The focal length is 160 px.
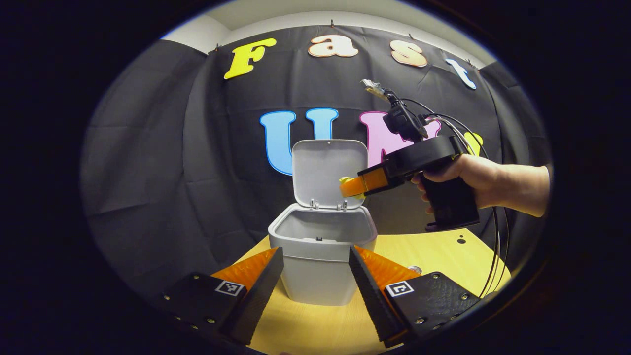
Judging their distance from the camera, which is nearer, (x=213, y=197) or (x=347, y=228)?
(x=347, y=228)

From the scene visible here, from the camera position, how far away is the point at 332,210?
42.1 centimetres

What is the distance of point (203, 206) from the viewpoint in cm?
68.2

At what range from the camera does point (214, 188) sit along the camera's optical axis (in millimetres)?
696

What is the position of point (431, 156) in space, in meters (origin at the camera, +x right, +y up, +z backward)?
(0.108, 0.027, -0.118)

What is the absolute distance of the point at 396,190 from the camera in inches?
23.90

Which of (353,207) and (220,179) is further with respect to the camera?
(220,179)

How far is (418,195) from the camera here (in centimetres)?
59.6

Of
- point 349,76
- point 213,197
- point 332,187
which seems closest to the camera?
point 332,187

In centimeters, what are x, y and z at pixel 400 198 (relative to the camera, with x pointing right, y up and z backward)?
(36.7, -8.3, -61.6)

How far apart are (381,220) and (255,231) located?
0.678 metres

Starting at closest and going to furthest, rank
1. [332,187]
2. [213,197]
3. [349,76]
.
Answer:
[332,187] → [349,76] → [213,197]

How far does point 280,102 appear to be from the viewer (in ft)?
1.831

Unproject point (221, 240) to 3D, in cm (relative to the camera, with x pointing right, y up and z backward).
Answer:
(-57.5, -40.0, -77.1)

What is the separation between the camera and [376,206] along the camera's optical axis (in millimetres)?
648

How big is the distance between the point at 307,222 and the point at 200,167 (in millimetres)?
619

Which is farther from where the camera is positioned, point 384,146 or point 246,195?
point 246,195

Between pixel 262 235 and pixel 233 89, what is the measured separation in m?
0.896

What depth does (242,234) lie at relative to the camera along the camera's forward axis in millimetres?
837

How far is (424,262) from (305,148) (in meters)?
0.659

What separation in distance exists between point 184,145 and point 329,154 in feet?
2.391

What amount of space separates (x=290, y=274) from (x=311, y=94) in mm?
670

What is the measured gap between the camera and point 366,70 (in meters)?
0.474
